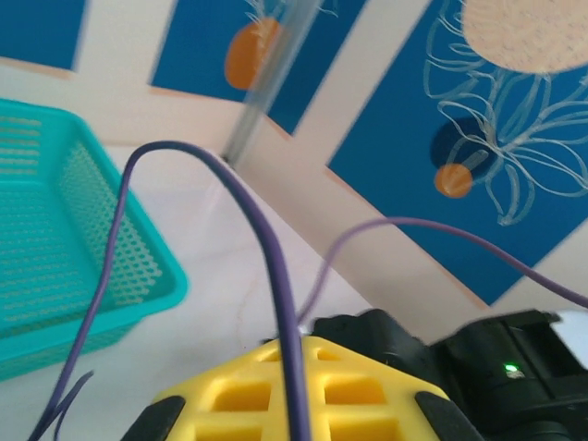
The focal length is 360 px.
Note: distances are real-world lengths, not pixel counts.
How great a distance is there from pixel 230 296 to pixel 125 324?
23.4 centimetres

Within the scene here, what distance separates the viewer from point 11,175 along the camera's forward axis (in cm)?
47.4

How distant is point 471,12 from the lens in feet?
1.94

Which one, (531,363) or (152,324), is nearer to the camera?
(531,363)

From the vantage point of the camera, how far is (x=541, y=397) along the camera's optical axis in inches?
7.69

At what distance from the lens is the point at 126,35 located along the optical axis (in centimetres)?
56.4

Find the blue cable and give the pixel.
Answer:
(275, 268)

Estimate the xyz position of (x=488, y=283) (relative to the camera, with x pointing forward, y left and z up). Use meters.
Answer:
(0.623, -0.336, -0.109)

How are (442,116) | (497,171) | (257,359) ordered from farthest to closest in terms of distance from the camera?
(442,116) > (497,171) > (257,359)

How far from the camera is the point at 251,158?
2.972ft

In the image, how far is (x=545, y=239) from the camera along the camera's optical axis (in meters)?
0.57

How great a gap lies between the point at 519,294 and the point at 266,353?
646mm

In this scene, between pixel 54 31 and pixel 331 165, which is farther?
pixel 331 165

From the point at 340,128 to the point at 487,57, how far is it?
0.29 meters

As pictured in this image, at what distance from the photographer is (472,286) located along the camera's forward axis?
63.8cm

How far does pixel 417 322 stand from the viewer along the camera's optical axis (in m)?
0.70

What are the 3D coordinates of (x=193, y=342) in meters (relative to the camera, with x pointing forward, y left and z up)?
(0.432, 0.120, -0.146)

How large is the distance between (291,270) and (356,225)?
0.19 meters
